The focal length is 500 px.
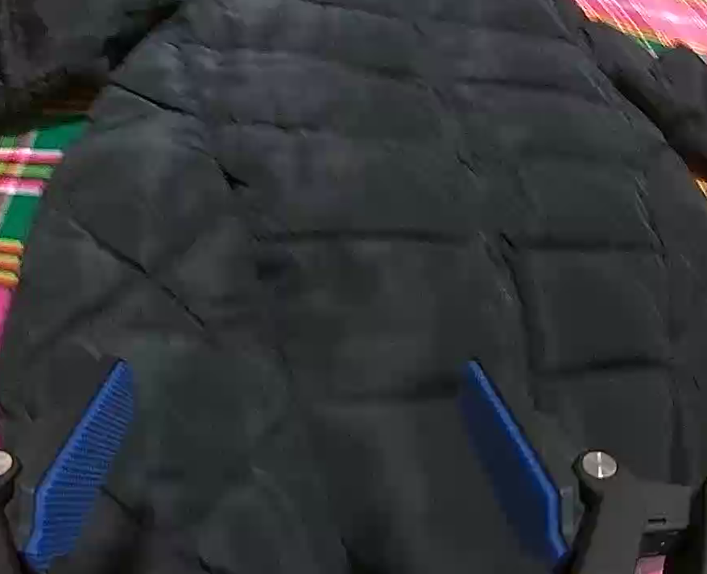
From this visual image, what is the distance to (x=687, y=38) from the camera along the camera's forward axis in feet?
1.785

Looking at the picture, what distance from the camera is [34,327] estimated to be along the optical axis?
0.606 feet

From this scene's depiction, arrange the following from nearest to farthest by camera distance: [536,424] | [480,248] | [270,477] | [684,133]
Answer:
[536,424] < [270,477] < [480,248] < [684,133]

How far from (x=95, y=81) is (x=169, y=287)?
0.538 ft

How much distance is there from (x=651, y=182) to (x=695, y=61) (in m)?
0.234

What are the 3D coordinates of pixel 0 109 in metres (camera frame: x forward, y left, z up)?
(0.253, 0.234, 0.114)

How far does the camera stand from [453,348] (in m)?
0.234

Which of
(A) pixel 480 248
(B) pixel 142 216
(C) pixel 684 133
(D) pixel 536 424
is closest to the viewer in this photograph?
(D) pixel 536 424

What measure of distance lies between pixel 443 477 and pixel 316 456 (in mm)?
57

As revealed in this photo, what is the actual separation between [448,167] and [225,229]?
0.138 m

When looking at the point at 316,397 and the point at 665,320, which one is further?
the point at 665,320

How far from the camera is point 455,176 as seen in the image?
28.6cm

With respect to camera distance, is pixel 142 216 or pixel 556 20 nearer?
pixel 142 216

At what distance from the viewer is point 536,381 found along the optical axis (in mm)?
236

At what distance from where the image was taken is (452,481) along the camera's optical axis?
20.5 centimetres

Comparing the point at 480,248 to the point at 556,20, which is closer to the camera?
the point at 480,248

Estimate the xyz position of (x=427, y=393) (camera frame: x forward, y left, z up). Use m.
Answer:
(0.222, -0.034, -0.049)

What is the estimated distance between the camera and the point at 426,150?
29.2 cm

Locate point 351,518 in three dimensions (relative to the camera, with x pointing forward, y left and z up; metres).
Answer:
(0.189, -0.001, -0.096)

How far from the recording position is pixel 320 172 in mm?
263

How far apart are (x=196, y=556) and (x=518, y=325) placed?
0.184 metres

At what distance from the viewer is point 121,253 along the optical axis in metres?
0.214

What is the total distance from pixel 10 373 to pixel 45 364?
1.7cm
